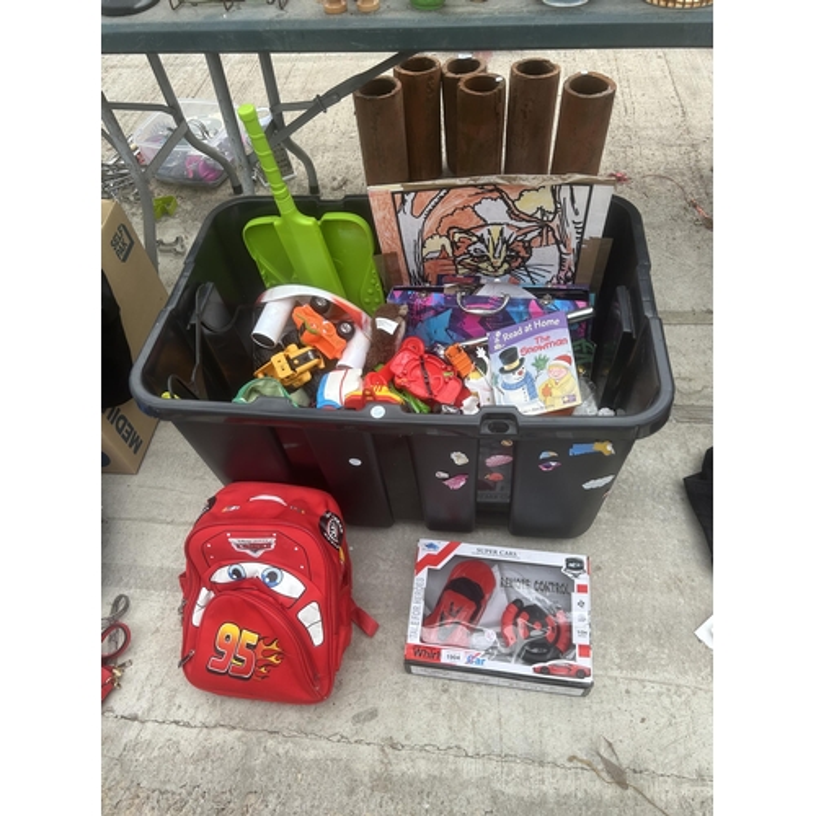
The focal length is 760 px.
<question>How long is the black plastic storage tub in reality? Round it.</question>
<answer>77 centimeters</answer>
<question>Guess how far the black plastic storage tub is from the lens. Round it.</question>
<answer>107 centimeters</answer>
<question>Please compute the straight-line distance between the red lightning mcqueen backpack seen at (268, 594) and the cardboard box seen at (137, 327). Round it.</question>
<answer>60 centimeters</answer>
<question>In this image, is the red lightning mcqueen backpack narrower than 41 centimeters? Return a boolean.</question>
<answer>true</answer>
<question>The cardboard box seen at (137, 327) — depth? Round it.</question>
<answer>140 centimeters</answer>
